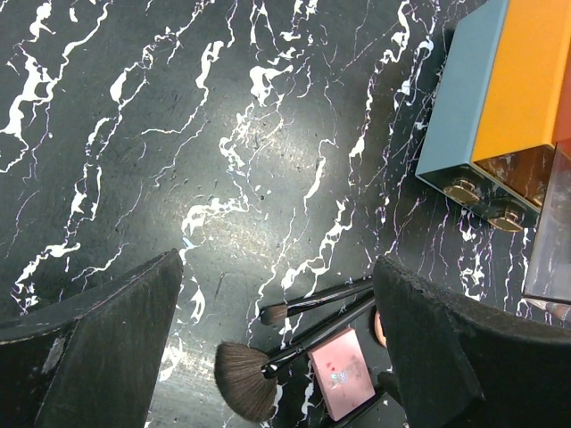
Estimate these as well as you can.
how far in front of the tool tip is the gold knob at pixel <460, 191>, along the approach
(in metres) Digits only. 0.188
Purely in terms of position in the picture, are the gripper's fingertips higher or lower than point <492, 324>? higher
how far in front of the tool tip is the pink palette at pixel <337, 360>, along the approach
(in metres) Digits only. 0.030
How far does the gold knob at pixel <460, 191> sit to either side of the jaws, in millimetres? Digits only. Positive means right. +201
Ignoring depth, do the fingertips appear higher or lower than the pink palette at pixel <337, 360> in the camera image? higher
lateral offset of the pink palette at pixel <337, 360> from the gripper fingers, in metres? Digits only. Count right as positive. +0.059
